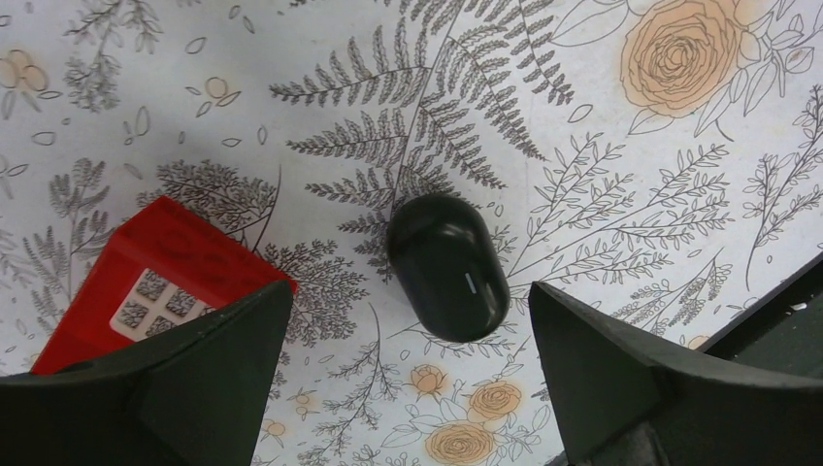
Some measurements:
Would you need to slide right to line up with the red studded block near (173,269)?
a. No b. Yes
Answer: a
